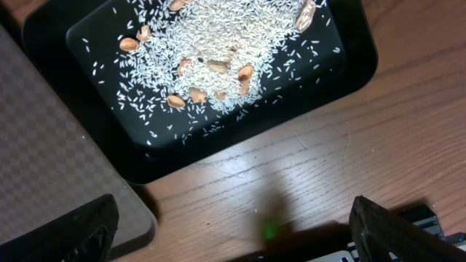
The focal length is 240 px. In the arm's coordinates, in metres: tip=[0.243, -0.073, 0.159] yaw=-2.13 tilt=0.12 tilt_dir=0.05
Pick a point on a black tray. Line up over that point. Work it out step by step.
Black tray: pixel (55, 26)
Where the gripper would land: (242, 111)
Offset right in the image ≈ -0.182 m
Offset up in the image ≈ 0.085 m
Image right, in the arm's axes = (cos(yaw), sin(yaw)) = (cos(-2.13), sin(-2.13)) = (-0.531, -0.848)
Image up, in the arm's axes = (-sin(yaw), cos(yaw)) = (0.848, -0.531)
Move = offset right × image right + offset up × image up = -0.182 × (-0.531, -0.848) + 0.085 × (0.848, -0.531) = (0.169, 0.109) m
Target = tip + move = (0.243, -0.073) + (0.169, 0.109) = (0.412, 0.036) m
Length of the move = √(0.169² + 0.109²) = 0.201 m
Already lined up (within 0.02 m)? 0.201 ≥ 0.02, so no
